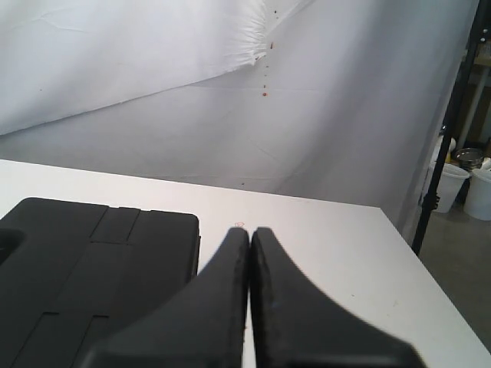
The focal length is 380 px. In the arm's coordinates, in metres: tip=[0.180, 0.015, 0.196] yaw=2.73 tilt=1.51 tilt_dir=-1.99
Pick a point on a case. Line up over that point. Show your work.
Case: at (85, 268)
Where the gripper would land: below the image
Gap right in the image ≈ -0.128 m
Gap up in the image ≈ 0.200 m
Image right, in the arm's axes = (cos(yaw), sin(yaw)) = (cos(2.73), sin(2.73)) = (-0.916, 0.400)
Image up, in the arm's axes = (-sin(yaw), cos(yaw)) = (-0.400, -0.916)
Move = gap right * image right + gap up * image up = -0.128 * (-0.916, 0.400) + 0.200 * (-0.400, -0.916) = (0.037, -0.234) m
Target = tip + move = (0.180, 0.015) + (0.037, -0.234) = (0.217, -0.219) m
Distance to move = sqrt(0.037^2 + (-0.234)^2) = 0.237 m
Lined up before the move (within 0.02 m)? 0.237 >= 0.02, so no
